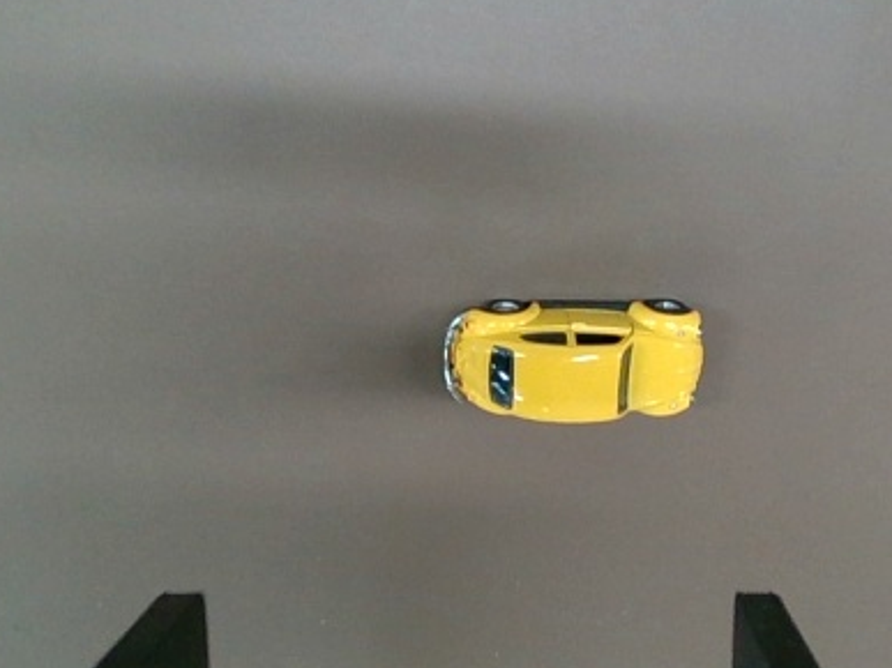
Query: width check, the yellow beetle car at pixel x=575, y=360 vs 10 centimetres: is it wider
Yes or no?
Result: no
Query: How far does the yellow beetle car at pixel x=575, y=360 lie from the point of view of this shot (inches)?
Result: It's roughly 14.0 inches from the lens.
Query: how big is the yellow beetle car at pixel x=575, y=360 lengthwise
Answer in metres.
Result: Around 0.108 metres, longest side.
